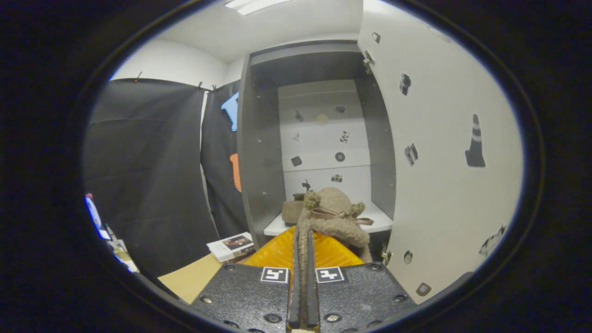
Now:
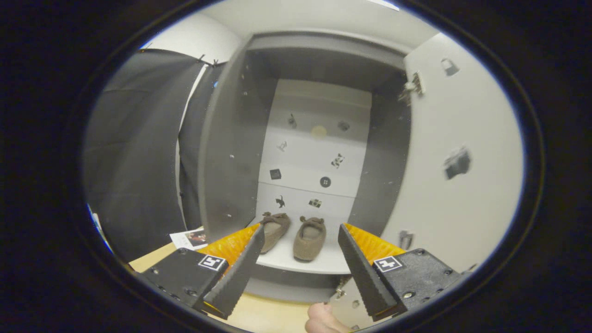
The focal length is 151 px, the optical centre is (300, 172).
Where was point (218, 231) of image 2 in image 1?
[256, 201]
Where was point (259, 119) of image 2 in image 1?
[272, 121]
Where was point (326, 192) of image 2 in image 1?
[343, 166]
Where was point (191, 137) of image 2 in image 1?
[212, 156]
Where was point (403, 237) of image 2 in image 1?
[408, 153]
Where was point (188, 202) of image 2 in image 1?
[221, 215]
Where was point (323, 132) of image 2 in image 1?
[325, 119]
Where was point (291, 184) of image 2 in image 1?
[312, 166]
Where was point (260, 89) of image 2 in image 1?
[266, 95]
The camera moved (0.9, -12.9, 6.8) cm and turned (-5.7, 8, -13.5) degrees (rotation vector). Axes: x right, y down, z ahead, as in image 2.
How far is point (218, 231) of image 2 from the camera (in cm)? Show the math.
In image 1: (256, 201)
Lens distortion: too large to triangulate
Depth by eye ≈ 26.6 cm
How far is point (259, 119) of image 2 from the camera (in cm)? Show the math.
In image 1: (272, 121)
Lens distortion: too large to triangulate
Depth by eye ≈ 40.5 cm
